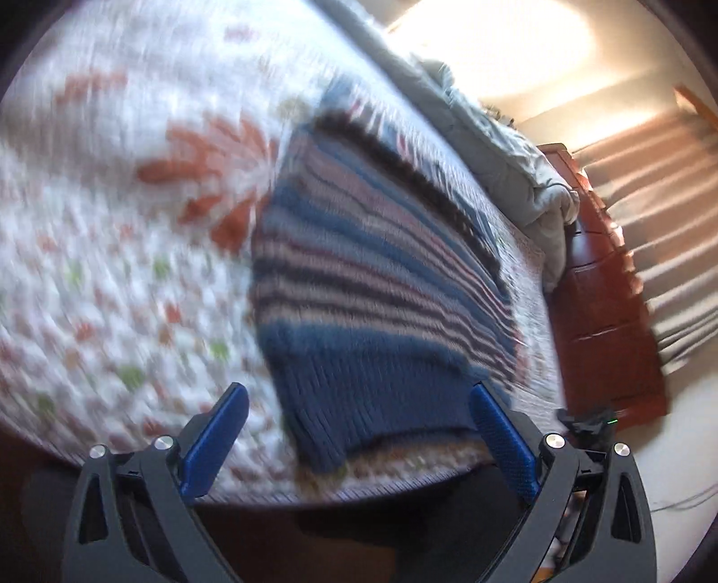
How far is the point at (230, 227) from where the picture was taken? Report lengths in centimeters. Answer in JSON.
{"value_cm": 18}
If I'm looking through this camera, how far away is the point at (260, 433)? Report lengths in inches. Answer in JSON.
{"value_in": 6}
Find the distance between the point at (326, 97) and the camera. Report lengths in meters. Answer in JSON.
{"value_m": 0.31}
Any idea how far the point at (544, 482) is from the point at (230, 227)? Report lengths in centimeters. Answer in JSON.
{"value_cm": 21}
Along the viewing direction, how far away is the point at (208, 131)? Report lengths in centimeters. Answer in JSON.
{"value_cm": 17}
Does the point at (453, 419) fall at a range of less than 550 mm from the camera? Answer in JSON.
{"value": true}
